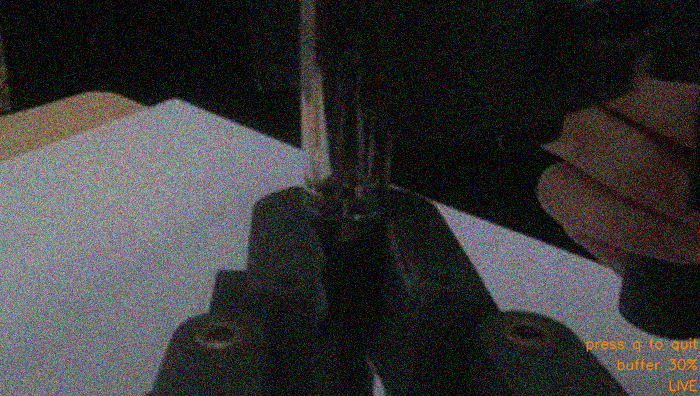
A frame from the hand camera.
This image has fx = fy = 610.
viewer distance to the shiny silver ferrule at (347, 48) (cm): 7.9
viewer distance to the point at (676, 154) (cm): 16.5
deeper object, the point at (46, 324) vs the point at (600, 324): point at (600, 324)
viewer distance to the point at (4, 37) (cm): 120.1
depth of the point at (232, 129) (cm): 53.5
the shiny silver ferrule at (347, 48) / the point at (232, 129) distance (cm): 47.0
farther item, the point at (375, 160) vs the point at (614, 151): point at (614, 151)
